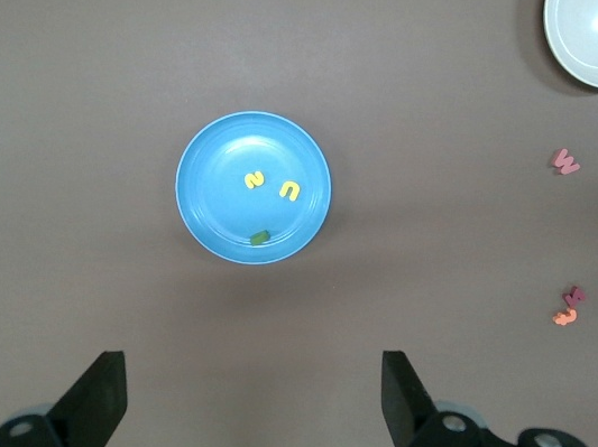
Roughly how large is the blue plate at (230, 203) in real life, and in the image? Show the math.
Physical span ~ 19.6 cm
Edges: (176, 188), (330, 188)
Apparent span = 330 - 176 = 154 px
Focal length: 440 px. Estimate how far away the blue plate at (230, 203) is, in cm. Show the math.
Distance from the camera = focal length * physical span / apparent span = 440 * 19.6 / 154 = 56.0 cm
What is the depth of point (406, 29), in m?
0.551
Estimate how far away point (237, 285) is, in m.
0.599
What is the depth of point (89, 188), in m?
0.574
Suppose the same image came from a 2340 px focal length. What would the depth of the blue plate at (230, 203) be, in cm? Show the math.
Distance from the camera = focal length * physical span / apparent span = 2340 * 19.6 / 154 = 297.8 cm
